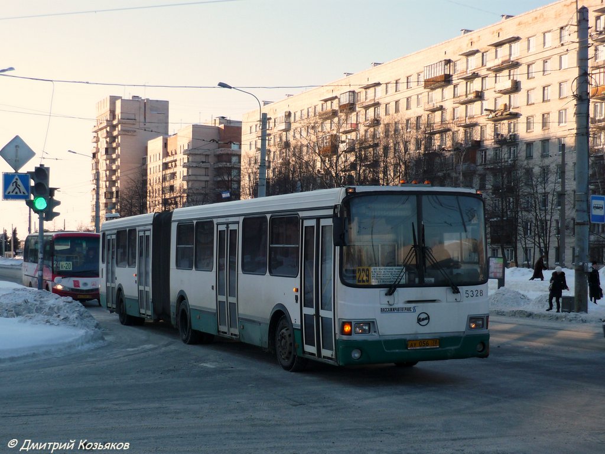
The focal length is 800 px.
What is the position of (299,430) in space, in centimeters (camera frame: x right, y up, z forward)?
(-3, -193, 761)

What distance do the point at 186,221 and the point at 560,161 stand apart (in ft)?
189

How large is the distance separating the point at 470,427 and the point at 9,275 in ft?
165

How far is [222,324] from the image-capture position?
14.0 meters

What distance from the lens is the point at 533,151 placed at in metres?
71.6

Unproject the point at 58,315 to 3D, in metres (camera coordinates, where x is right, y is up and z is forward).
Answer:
(-4.98, -1.80, 16.36)

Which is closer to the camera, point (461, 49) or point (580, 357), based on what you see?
point (580, 357)

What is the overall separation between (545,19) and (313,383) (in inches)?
2534

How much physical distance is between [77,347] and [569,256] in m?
61.4

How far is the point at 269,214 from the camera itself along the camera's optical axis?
1243cm

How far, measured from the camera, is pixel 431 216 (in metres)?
10.5

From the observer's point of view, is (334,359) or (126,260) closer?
(334,359)

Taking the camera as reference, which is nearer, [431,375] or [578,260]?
[431,375]

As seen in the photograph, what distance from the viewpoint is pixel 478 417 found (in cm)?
821

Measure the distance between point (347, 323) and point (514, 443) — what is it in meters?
3.33

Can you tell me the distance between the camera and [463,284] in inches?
416

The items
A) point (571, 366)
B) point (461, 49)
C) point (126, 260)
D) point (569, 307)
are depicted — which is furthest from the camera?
point (461, 49)

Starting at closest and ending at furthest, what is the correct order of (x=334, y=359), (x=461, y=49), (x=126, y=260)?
1. (x=334, y=359)
2. (x=126, y=260)
3. (x=461, y=49)

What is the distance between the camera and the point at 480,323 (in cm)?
1070

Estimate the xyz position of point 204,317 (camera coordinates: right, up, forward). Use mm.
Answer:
(-1812, -1671, 14750)

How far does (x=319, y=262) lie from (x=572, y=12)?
60815 mm

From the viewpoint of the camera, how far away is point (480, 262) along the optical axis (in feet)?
35.2

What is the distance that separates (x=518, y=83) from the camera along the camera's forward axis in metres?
72.3
